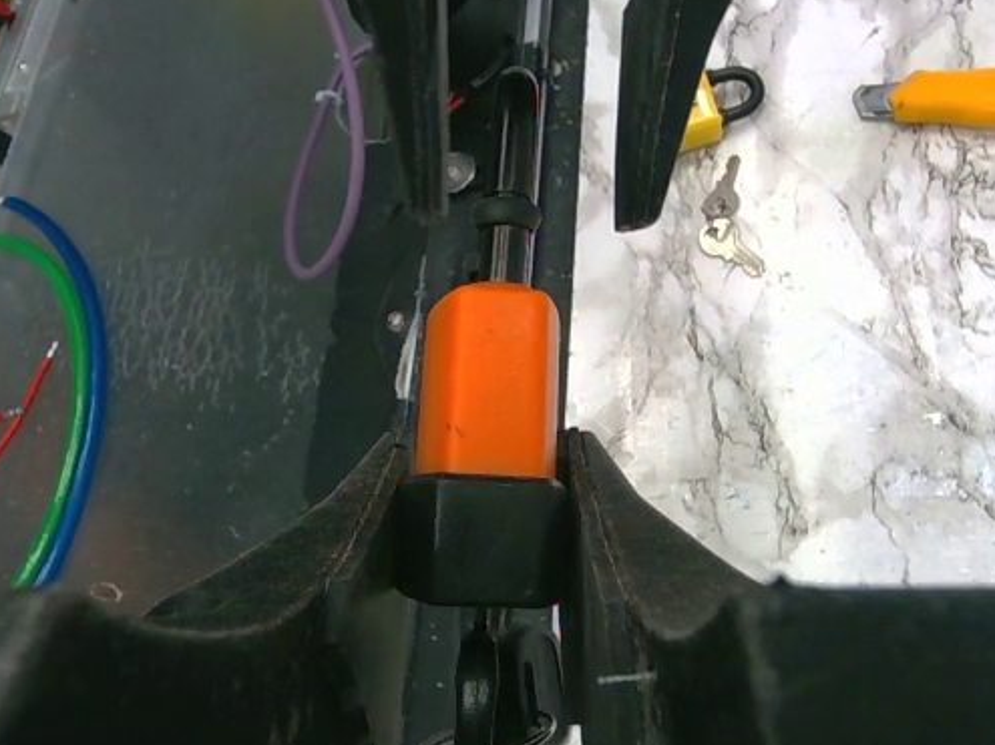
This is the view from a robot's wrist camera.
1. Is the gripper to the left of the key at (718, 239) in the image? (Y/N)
Y
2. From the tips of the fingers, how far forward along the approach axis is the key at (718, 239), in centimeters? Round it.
approx. 23 centimeters
